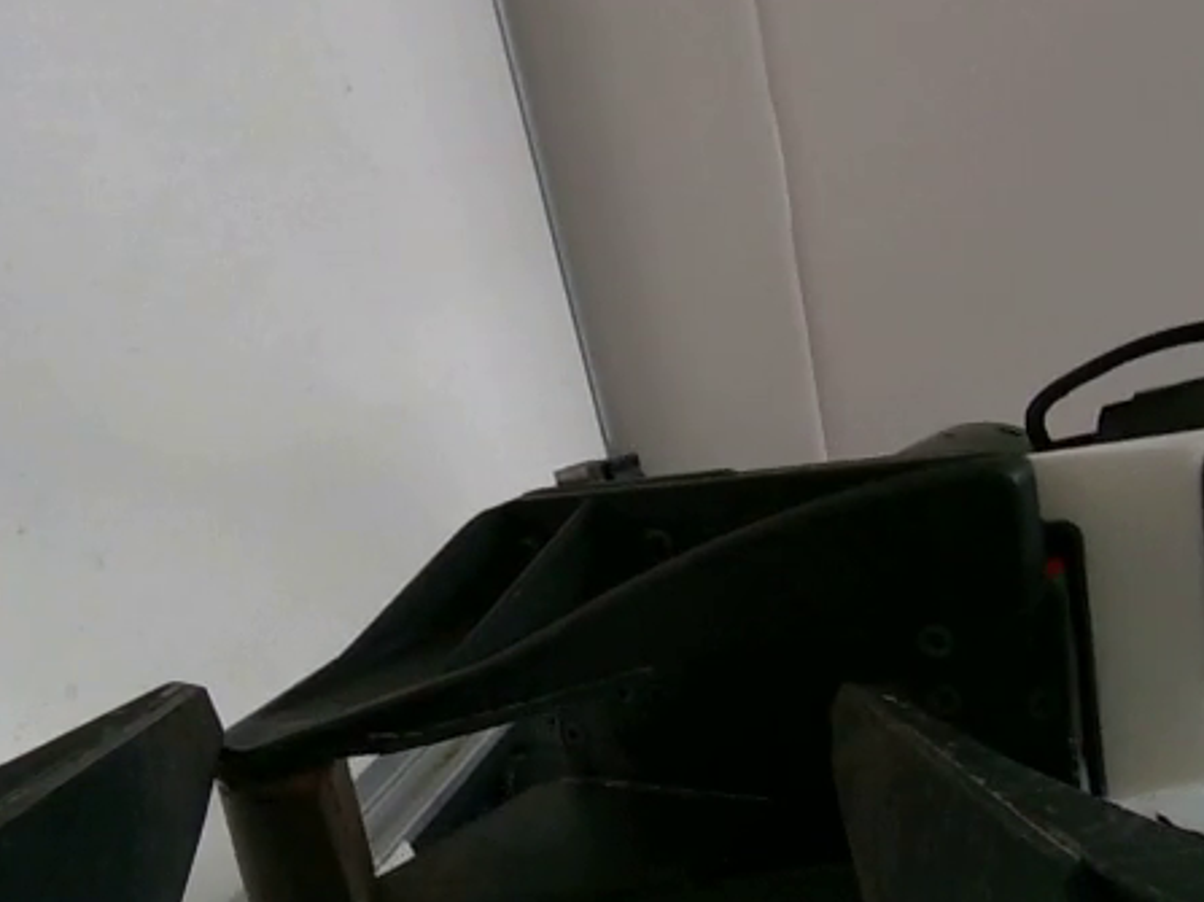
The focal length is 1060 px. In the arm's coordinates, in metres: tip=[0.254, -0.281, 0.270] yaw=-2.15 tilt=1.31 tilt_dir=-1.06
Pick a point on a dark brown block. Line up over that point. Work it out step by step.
Dark brown block: at (303, 871)
Going straight down, the gripper lands at: (502, 703)
Offset right in the picture ≈ -0.013 m
Offset up in the picture ≈ -0.024 m
Picture right, in the arm's axes = (cos(yaw), sin(yaw)) = (cos(-2.15), sin(-2.15)) = (-0.547, -0.837)
Picture up, in the arm's axes = (-sin(yaw), cos(yaw)) = (0.837, -0.547)
Move = offset right · picture right + offset up · picture up = -0.013 · (-0.547, -0.837) + (-0.024) · (0.837, -0.547) = (-0.013, 0.024) m
New position = tip + move = (0.254, -0.281) + (-0.013, 0.024) = (0.241, -0.257) m
Distance to move = √((-0.013)² + 0.024²) = 0.027 m
Lined up already (within 0.02 m)? 0.027 ≥ 0.02, so no
